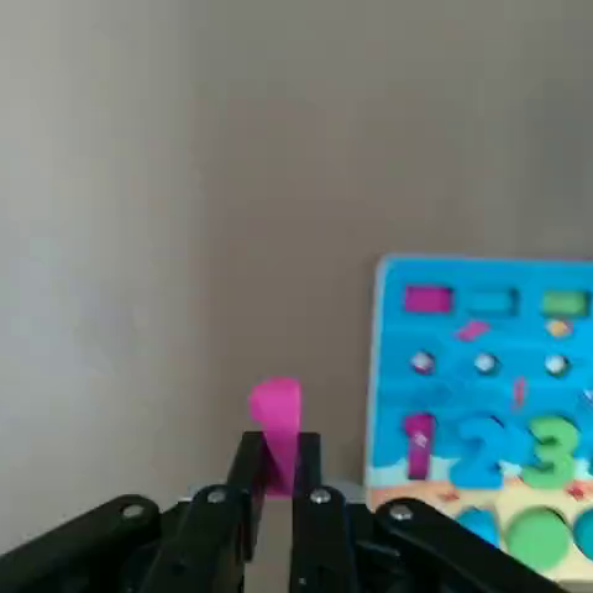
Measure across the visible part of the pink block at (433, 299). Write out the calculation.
Real span ≈ 2.5 cm
Edges: (404, 298), (452, 300)
Span in the image = √((452 - 404)² + (300 - 298)²) = 48 px
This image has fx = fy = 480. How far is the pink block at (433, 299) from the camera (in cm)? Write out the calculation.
Distance = focal length · real span / span in the image = 480 · 2.5 / 48 = 25.0 cm
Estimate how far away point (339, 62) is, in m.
0.228
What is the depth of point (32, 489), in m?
0.261
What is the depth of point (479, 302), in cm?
24.5
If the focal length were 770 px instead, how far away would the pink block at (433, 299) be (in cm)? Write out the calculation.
Distance = focal length · real span / span in the image = 770 · 2.5 / 48 = 40.1 cm
